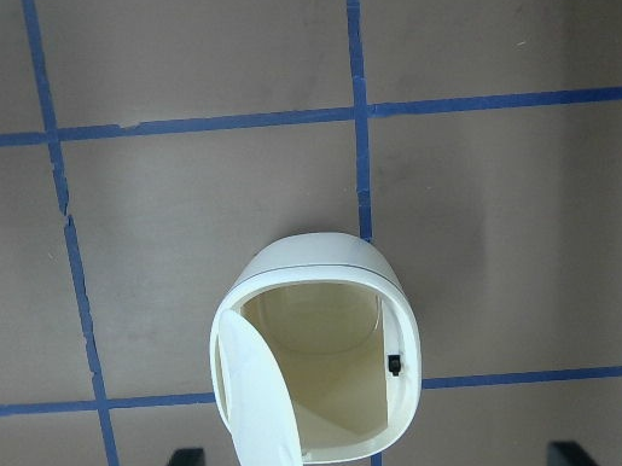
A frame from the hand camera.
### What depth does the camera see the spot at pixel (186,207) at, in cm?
roughly 45.8 centimetres

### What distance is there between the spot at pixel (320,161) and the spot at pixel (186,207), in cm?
roughly 11.5 centimetres

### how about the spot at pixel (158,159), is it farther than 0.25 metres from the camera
yes

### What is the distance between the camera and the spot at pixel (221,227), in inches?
roughly 18.1 inches

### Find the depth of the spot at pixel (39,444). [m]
roughly 0.517 metres

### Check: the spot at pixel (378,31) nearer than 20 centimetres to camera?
no

